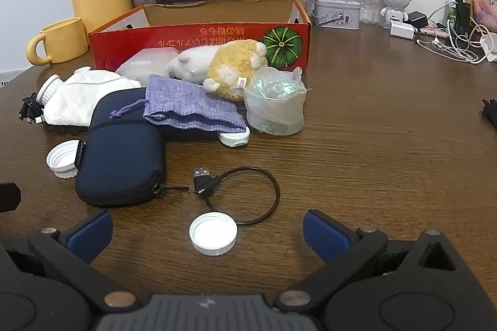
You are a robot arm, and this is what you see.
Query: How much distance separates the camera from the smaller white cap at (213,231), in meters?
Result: Roughly 0.184 meters.
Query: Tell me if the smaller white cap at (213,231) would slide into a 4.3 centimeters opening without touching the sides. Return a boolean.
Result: true
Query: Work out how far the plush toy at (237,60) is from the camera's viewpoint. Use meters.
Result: Maybe 0.290 meters.
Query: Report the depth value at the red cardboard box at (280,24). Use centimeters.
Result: It's about 35.8 centimeters away.
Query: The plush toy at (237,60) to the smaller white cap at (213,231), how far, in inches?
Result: About 6.9 inches.
